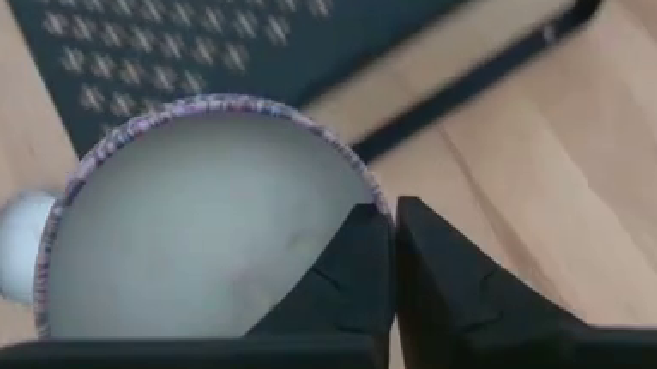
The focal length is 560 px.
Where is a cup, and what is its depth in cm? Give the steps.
Pixel: (189, 225)
Endpoints: (38, 330), (325, 129)
Apparent size = sqrt((325 - 38)^2 + (330 - 129)^2) = 350 px
Physical size ≈ 6.6 cm
Distance from the camera = focal length * physical size / apparent size = 560 * 6.6 / 350 = 10.6 cm
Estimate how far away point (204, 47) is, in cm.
17.1
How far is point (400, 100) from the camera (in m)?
0.300
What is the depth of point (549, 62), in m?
0.291
